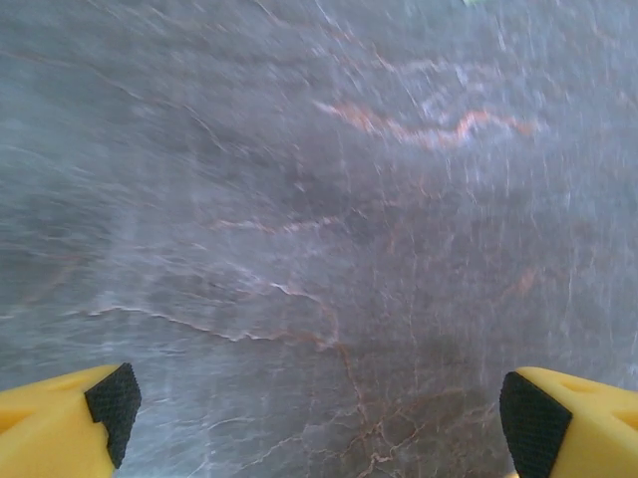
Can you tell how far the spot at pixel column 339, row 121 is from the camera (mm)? about 174mm
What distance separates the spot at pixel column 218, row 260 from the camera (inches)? about 5.7in
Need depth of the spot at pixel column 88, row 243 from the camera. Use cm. about 12.2cm
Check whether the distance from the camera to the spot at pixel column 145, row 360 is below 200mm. yep
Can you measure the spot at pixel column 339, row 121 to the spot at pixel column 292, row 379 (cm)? about 11.3cm
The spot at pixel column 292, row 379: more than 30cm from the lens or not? nope
